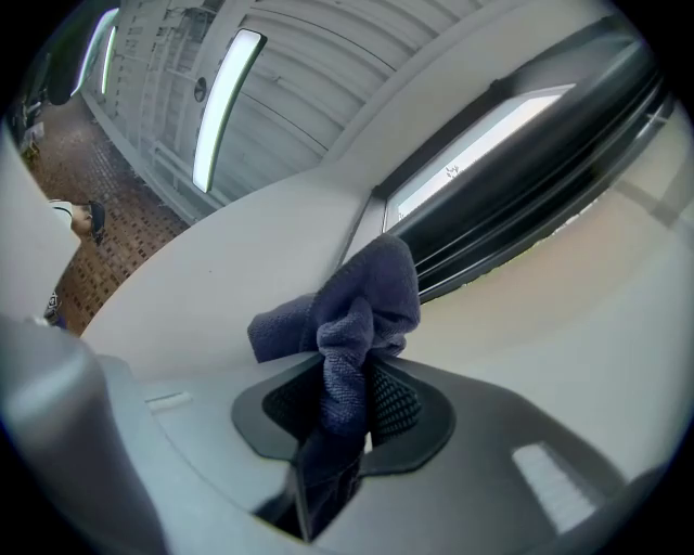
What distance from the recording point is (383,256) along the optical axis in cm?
9.8

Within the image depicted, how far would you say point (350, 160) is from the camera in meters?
0.872

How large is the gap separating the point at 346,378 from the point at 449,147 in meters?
1.025

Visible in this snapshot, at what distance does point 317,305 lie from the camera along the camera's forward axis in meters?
0.097

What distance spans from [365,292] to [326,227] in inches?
15.48

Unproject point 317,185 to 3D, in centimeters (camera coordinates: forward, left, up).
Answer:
(54.9, 11.1, 31.6)

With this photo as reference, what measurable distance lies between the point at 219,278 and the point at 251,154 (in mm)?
1562

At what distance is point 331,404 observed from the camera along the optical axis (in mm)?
82

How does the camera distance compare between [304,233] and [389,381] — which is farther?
[304,233]

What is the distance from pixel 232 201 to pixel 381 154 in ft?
4.518

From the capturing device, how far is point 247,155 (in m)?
1.158

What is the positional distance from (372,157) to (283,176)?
2.740ft

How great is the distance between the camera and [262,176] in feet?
4.190

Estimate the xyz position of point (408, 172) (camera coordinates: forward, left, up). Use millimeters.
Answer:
(788, -332, 549)

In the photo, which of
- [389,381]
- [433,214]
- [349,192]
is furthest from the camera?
[349,192]

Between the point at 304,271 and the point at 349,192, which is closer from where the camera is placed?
the point at 304,271

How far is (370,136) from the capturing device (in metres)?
0.756

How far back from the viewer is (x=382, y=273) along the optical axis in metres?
0.098

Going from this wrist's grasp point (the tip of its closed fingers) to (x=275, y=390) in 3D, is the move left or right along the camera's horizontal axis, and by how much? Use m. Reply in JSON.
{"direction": "left", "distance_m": 0.022}

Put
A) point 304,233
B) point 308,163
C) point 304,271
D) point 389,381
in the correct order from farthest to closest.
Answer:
point 308,163 → point 304,233 → point 304,271 → point 389,381

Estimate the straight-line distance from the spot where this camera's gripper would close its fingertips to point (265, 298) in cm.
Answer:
19.6

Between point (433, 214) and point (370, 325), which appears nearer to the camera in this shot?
point (370, 325)

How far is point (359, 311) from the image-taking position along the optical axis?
0.304ft

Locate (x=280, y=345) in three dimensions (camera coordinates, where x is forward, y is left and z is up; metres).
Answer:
(0.106, 0.048, -0.051)

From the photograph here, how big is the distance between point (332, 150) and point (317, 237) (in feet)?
2.997

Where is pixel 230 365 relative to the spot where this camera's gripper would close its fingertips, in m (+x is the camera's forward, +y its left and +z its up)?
(0.066, 0.148, -0.071)

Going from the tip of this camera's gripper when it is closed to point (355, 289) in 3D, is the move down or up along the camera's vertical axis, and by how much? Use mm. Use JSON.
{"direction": "up", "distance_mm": 43}
